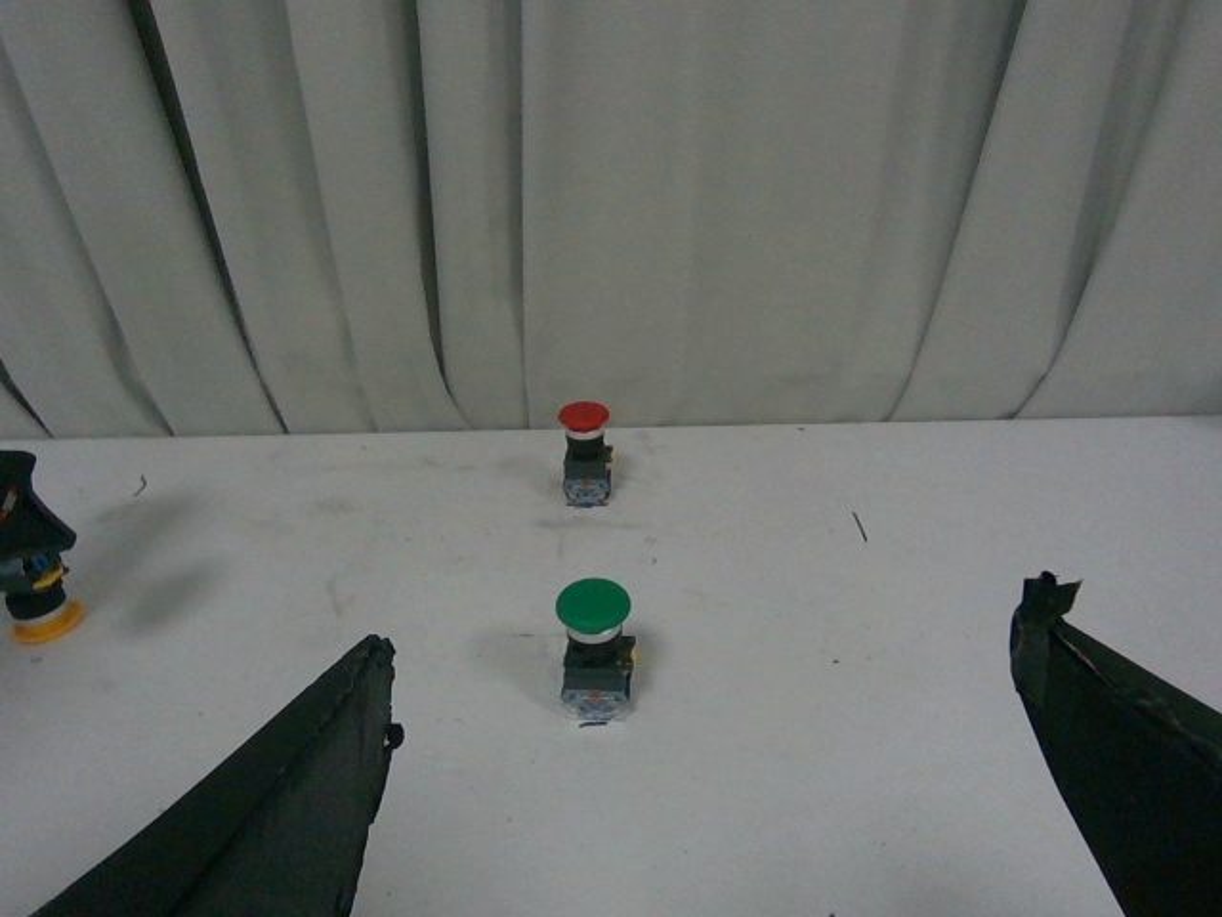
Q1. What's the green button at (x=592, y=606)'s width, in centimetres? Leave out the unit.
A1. 3.6

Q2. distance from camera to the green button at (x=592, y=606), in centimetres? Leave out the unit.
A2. 37.8

